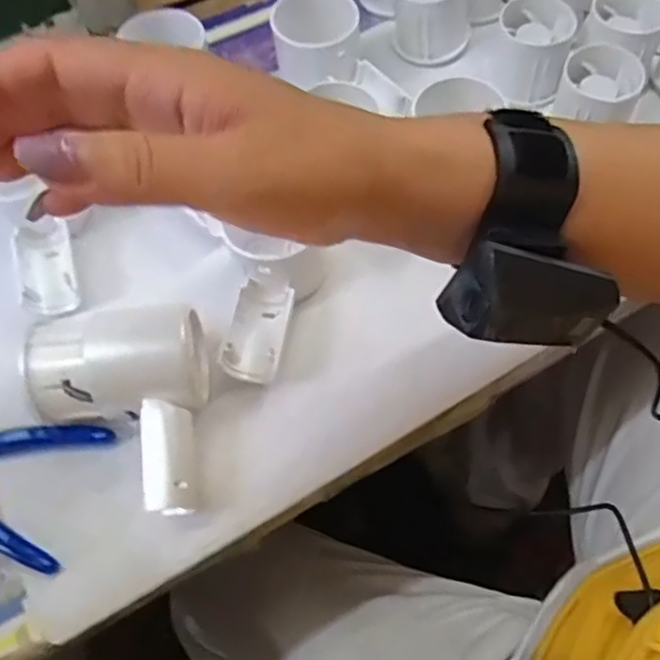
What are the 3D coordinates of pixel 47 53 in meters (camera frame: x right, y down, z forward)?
(-0.085, -0.084, 0.211)

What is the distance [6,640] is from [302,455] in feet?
0.57

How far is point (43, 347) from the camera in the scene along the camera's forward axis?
0.35 meters

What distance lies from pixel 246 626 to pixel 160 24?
0.45 metres

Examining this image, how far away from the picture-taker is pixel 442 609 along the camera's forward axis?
0.51 meters

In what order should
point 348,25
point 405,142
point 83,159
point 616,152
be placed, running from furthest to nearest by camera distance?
point 348,25, point 616,152, point 405,142, point 83,159

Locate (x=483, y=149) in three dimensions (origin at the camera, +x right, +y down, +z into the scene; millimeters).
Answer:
(56, -66, 247)

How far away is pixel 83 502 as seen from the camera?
0.36 metres

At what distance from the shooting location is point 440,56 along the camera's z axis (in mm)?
502

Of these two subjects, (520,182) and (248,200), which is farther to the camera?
(520,182)

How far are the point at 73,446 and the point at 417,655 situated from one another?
295 millimetres

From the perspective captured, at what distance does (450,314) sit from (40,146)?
5.64 inches

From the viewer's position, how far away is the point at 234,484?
371 millimetres

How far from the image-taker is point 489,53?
1.569ft

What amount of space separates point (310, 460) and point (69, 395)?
0.433 ft

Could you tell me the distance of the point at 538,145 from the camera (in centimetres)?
25.2

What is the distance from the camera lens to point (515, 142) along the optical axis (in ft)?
0.81

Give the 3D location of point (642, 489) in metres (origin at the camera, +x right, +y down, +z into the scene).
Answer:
(0.254, 0.130, 0.530)

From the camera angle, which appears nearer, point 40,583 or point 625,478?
point 40,583

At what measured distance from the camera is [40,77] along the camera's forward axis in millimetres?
214

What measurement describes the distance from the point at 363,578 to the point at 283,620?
70 mm

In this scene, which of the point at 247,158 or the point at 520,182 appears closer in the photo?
the point at 247,158

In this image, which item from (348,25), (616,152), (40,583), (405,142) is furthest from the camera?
(348,25)
